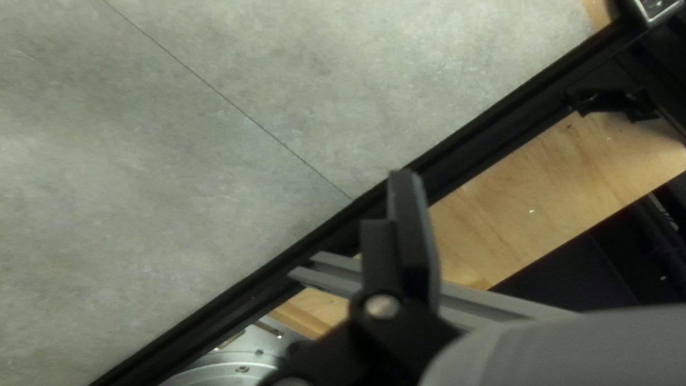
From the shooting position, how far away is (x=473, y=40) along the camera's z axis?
286mm

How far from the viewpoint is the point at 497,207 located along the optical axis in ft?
1.233

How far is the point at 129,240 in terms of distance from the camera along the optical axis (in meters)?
0.339

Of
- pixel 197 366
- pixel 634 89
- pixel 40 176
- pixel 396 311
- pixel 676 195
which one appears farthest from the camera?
pixel 676 195

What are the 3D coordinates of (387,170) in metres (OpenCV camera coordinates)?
(0.025, -0.013, 0.335)

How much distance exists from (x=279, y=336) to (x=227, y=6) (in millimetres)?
258

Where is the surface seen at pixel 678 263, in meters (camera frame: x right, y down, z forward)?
(0.272, 0.057, 0.479)

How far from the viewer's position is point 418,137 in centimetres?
32.2

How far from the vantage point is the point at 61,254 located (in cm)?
33.7

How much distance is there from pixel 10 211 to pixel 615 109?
0.306 meters

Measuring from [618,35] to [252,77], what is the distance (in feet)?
0.582

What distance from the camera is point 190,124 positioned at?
293 millimetres

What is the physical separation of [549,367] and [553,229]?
1.126 ft

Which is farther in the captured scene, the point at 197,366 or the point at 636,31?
the point at 197,366

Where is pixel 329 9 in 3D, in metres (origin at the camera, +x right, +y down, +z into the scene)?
(-0.006, -0.080, 0.264)

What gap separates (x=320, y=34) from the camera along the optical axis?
0.891 ft

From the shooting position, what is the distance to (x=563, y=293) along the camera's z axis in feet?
1.759

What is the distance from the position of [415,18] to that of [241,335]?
262 millimetres

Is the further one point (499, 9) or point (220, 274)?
point (220, 274)

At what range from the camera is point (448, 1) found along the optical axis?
27.0 centimetres

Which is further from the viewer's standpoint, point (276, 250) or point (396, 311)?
point (276, 250)

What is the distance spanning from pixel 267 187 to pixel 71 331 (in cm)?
16.3

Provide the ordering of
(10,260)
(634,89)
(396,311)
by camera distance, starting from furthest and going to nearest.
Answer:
(10,260) → (634,89) → (396,311)
